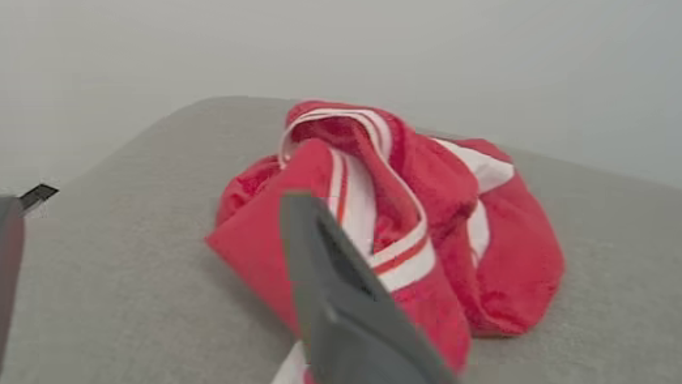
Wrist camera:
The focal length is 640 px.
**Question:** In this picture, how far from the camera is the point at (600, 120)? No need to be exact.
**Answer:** Around 67 cm

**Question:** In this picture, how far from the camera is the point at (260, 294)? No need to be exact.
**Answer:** Around 31 cm

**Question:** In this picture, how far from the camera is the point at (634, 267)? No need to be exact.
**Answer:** Around 38 cm

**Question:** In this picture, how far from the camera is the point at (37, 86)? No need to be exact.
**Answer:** Around 82 cm

